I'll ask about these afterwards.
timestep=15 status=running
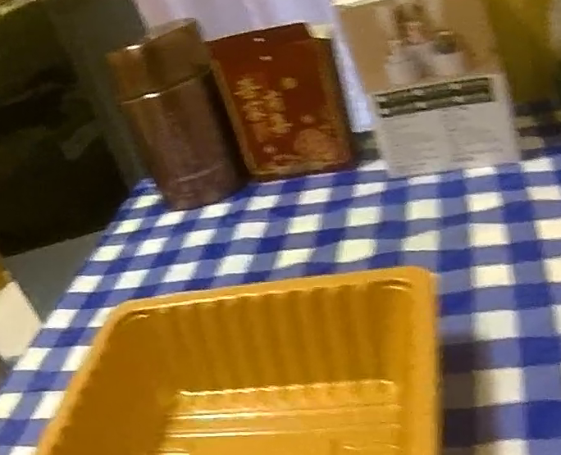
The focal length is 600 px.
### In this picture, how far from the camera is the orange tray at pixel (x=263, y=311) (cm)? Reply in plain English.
Depth: 37.8 centimetres.

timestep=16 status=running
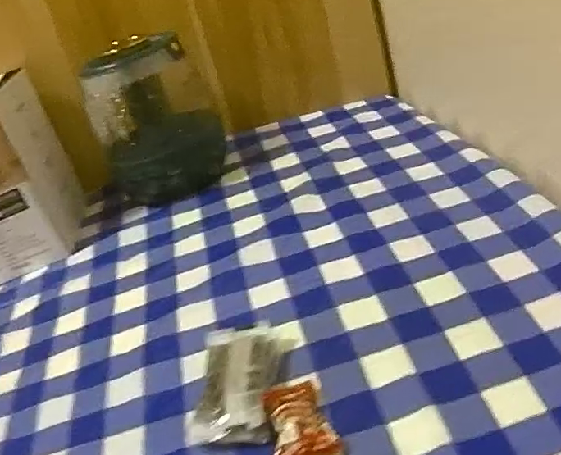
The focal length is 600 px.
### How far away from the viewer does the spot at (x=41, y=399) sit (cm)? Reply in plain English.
Its depth is about 40.5 centimetres.

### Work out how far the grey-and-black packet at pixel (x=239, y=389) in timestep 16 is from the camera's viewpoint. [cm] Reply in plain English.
I'd say 32.9 centimetres.

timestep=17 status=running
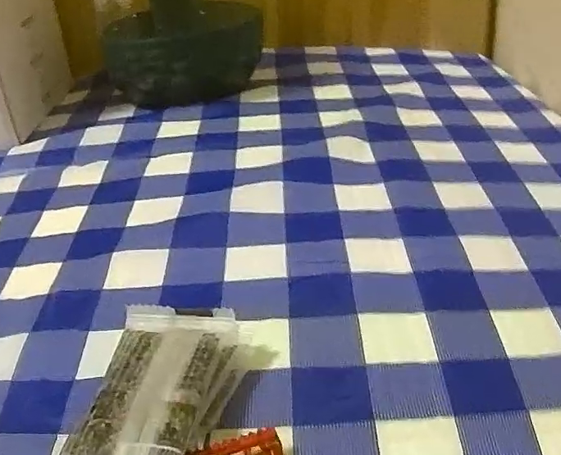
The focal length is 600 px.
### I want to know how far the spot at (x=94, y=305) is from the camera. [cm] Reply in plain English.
Close to 25.6 centimetres.

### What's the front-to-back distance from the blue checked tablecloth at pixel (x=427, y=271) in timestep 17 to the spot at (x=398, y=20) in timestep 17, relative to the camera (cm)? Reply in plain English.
The spot at (x=398, y=20) in timestep 17 sits 28.7 centimetres further back.

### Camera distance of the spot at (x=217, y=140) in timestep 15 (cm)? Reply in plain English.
Its depth is about 65.7 centimetres.

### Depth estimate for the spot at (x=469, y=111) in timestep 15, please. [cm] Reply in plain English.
I'd estimate 54.4 centimetres.

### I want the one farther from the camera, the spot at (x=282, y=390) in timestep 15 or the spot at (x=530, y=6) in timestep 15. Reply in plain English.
The spot at (x=530, y=6) in timestep 15 is farther.

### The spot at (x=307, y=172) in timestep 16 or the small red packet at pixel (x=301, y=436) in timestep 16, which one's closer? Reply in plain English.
The small red packet at pixel (x=301, y=436) in timestep 16, it seems.

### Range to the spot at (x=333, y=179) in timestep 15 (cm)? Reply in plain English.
It's 63.6 centimetres away.

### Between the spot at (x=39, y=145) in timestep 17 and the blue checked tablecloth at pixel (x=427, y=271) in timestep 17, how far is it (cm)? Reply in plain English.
29.0 centimetres

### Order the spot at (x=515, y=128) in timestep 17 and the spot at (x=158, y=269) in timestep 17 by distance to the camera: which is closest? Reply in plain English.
The spot at (x=158, y=269) in timestep 17, it seems.

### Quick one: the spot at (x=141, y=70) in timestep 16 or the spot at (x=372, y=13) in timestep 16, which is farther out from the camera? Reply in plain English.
The spot at (x=372, y=13) in timestep 16 is further away.

